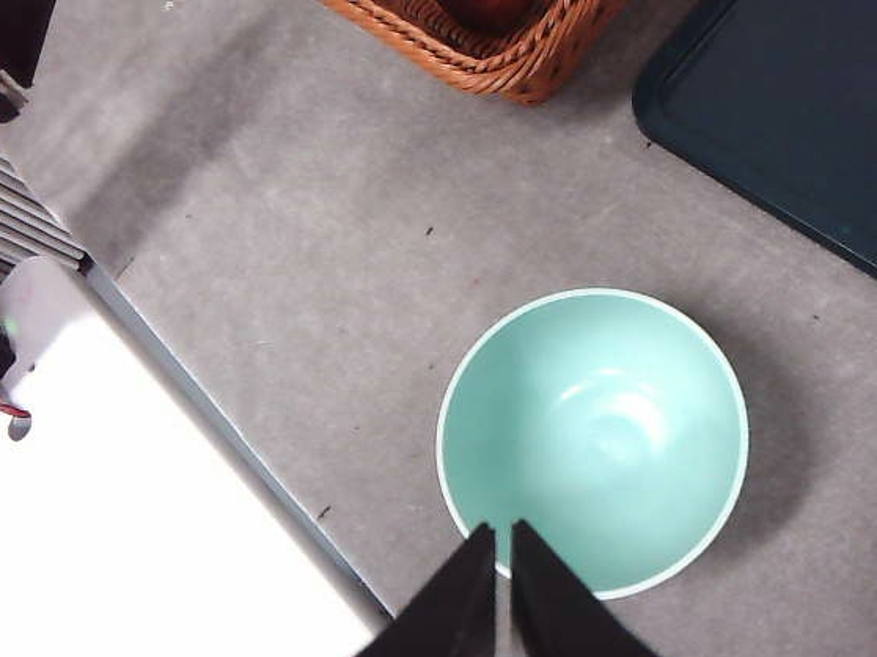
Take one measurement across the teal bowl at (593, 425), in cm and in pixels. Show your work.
True span ≈ 10.8 cm
Edges: (444, 402), (742, 476)
Span in pixels = √((742 - 444)² + (476 - 402)²) = 307 px
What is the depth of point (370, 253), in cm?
39.2
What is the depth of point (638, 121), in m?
0.353
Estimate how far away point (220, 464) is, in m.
0.387
